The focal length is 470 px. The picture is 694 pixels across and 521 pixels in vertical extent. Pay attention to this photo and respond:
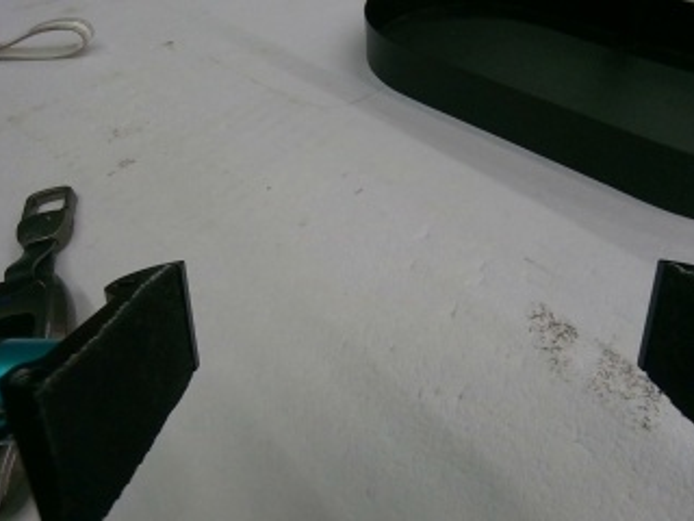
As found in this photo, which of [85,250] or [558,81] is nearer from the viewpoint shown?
[85,250]

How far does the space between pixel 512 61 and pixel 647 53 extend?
0.090 m

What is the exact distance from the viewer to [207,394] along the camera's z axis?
163 millimetres

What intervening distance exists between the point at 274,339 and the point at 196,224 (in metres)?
0.076

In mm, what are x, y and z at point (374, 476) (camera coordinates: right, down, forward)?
(8, 65, 142)

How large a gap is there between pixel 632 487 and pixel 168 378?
0.135 m

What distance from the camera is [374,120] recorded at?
269mm

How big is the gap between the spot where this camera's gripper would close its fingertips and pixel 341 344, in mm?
68

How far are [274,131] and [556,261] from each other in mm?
164

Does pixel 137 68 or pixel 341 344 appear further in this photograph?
pixel 137 68

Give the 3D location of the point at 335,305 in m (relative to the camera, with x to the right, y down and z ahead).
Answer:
(-0.004, 0.017, 0.185)

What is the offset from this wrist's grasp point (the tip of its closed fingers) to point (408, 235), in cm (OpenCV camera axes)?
(1.4, -1.7, 9.5)

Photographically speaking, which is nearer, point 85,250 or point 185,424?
point 185,424

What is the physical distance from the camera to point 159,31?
0.368 meters

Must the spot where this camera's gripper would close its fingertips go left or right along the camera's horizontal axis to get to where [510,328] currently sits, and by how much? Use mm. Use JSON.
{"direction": "right", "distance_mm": 48}

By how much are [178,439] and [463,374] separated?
0.096 m

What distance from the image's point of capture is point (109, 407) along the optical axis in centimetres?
6.6

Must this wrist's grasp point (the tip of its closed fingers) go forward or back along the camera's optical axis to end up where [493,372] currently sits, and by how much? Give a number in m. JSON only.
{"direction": "forward", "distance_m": 0.050}

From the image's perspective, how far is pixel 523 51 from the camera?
0.313 metres

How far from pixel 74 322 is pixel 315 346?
0.304 feet

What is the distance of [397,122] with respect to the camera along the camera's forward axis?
266 millimetres

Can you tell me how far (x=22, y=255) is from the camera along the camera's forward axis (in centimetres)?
19.9

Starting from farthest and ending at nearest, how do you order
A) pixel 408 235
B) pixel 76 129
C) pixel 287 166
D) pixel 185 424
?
pixel 76 129 → pixel 287 166 → pixel 408 235 → pixel 185 424

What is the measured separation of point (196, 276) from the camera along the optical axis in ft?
0.649

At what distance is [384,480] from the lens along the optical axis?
14.1 centimetres

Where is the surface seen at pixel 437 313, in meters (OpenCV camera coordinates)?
(0.035, 0.020, 0.179)

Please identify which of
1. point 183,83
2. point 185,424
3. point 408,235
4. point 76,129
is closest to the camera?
point 185,424
